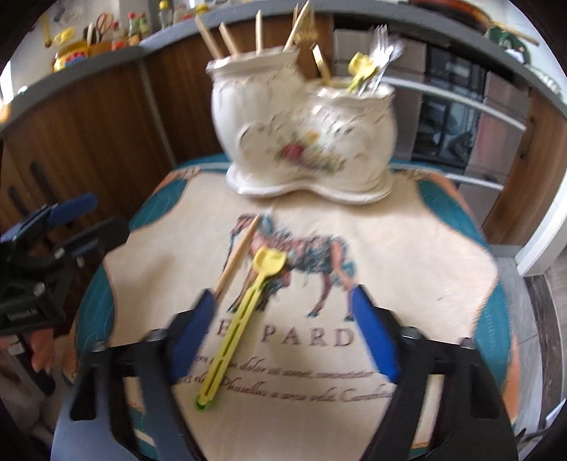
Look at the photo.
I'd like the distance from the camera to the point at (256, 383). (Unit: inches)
The point at (256, 383) sits about 4.5 inches away.
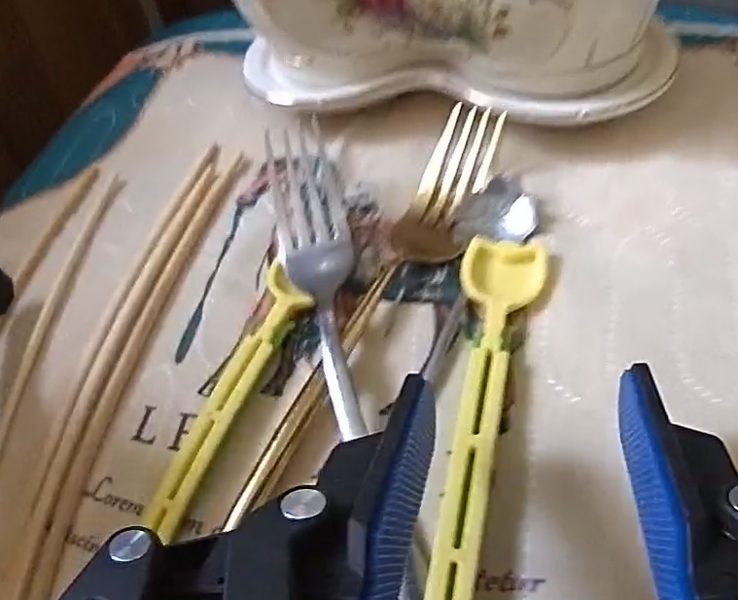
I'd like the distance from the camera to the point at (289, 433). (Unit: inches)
The point at (289, 433) sits about 6.4 inches away.
